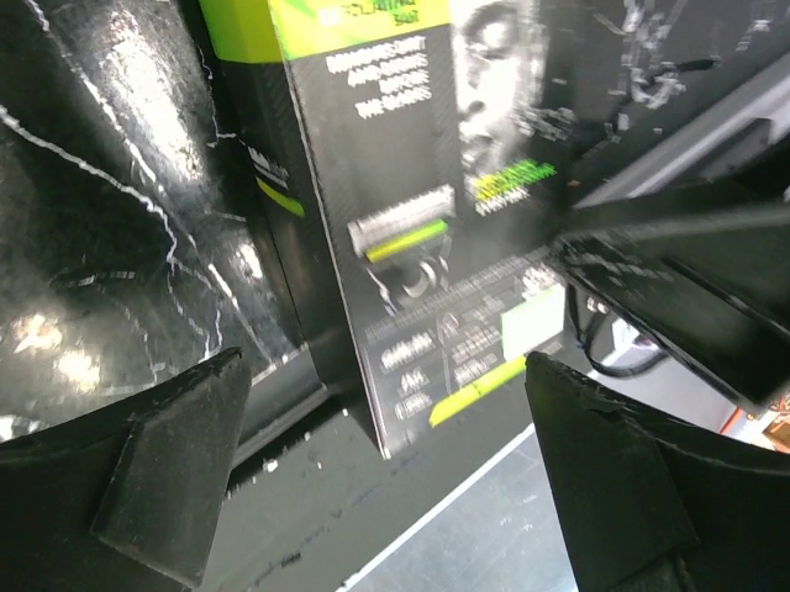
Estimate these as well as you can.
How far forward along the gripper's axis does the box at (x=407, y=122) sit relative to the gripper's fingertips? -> The box at (x=407, y=122) is 3.8 centimeters ahead.
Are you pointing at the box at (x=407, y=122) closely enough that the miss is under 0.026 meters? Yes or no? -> no
